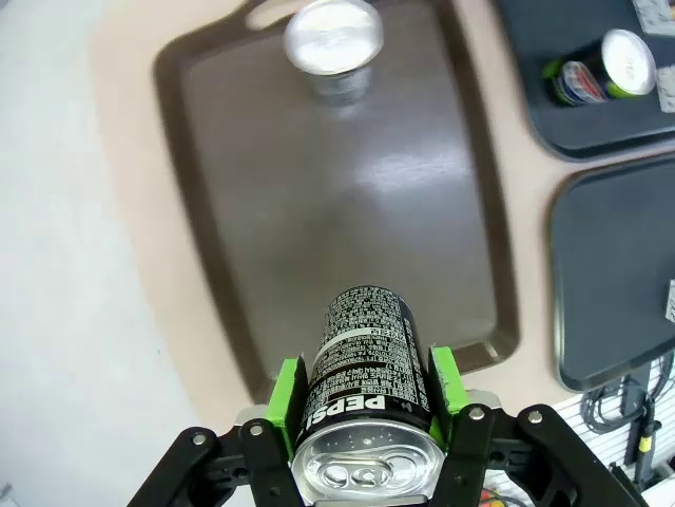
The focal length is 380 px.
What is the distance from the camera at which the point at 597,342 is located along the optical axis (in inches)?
14.62

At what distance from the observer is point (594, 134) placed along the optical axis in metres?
0.316

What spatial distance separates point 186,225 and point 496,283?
313mm

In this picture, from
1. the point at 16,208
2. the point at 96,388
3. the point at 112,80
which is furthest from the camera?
the point at 96,388

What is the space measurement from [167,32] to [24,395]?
0.587 m

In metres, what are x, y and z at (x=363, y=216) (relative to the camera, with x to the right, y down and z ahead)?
(0.024, -0.039, 0.347)

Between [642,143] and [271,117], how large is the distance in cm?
39.9

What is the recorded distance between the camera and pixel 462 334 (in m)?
0.372

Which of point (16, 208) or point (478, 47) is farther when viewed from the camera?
point (16, 208)

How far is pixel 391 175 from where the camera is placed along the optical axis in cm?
33.7

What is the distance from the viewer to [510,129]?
324mm

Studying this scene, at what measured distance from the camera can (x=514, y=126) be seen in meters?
0.323

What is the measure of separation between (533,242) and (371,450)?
0.322 metres

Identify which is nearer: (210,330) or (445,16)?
(445,16)

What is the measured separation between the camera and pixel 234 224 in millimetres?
355

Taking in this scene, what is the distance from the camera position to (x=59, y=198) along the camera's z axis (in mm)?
361

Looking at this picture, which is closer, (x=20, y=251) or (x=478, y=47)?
(x=478, y=47)

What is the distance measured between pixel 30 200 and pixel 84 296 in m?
0.145

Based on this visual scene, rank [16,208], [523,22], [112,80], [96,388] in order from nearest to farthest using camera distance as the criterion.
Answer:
[523,22]
[112,80]
[16,208]
[96,388]

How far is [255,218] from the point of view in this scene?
0.352 meters

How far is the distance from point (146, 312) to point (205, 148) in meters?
0.193

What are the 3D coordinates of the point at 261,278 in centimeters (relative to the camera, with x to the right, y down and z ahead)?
(-7.4, 1.9, 36.7)

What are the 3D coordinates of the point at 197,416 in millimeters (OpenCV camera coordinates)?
(-171, 193, 422)
